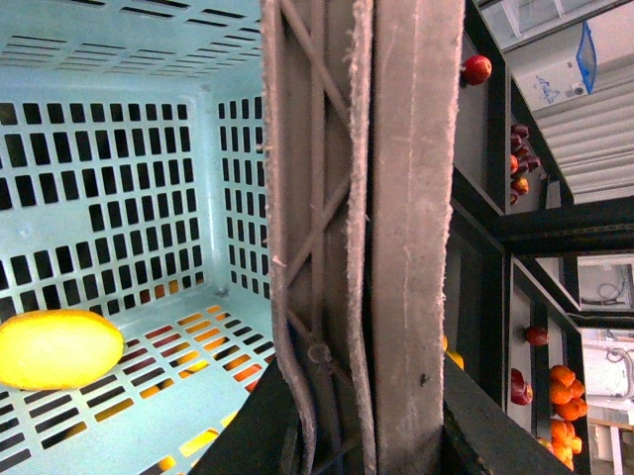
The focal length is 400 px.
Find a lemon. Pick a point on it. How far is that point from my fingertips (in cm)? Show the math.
Where the fingertips would meet: at (351, 325), depth ≈ 10.2 cm
Lemon: at (52, 348), depth ≈ 25.5 cm
Forward = object depth − fingertip depth = 25.5 − 10.2 = 15.3 cm
Right of the fingertips ≈ -18.2 cm
Down from the fingertips ≈ 4.8 cm
Total distance = √(forward² + right² + down²) = √(15.3² + (-18.2)² + 4.8²) = 24.3 cm
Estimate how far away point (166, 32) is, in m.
0.206
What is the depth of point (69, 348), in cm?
26.0
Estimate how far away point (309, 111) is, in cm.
7.1
